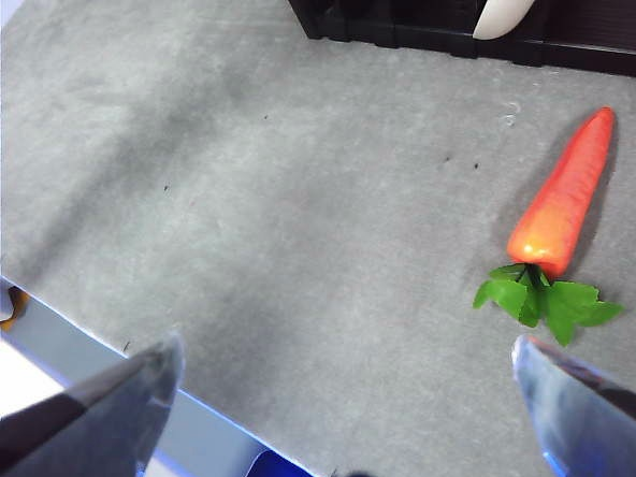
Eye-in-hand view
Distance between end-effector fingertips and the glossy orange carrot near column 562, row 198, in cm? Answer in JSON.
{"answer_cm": 23.5}
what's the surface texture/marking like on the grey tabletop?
It's a mottled grey with a few small dark specks scattered on it.
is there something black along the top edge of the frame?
Yes, there is.
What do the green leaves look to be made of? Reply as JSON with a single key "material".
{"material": "fabric or thin plastic"}
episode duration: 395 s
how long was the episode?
The episode lasted 395 s.
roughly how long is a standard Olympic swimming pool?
An Olympic swimming pool is 50 metres long.
